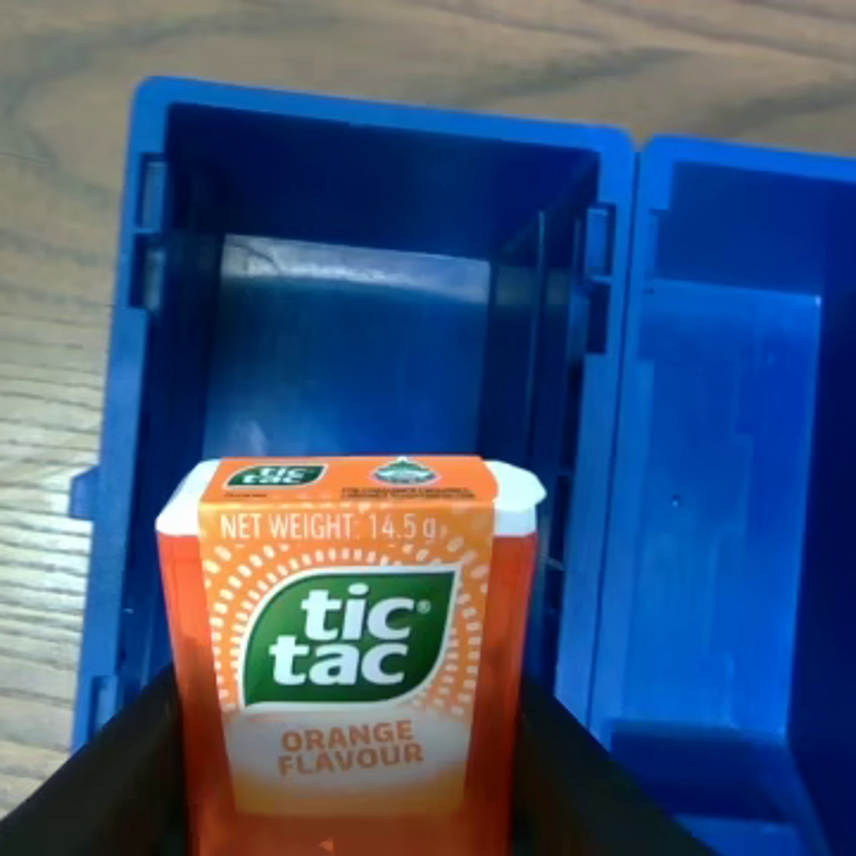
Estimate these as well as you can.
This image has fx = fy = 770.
Prompt: The blue tray at column 374, row 112: how far in front of the fingers, along the direction the hand points (millimeters)? A rough figure will do.
Response: 90

Prompt: Give the straight-line distance between the orange mint box at column 355, row 643 and the tool tip. Use millimeters. A rough figure will do.
Response: 24

Prompt: Before approaching the blue tray at column 374, row 112, how far must I move horizontally and vertically to be lined up (millimeters)? A rough figure will do.
Response: right by 2, up by 63

